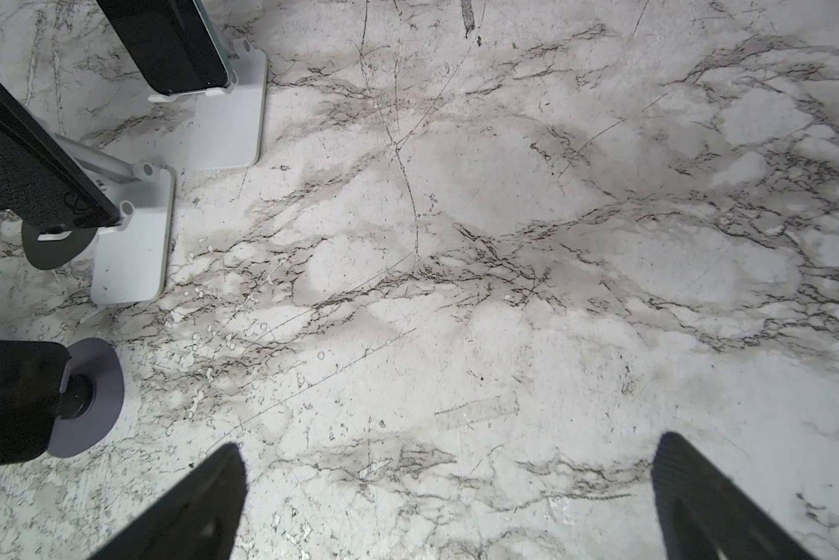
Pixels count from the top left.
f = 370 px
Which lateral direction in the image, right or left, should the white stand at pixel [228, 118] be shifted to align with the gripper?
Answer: right
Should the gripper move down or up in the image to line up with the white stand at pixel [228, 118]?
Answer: up
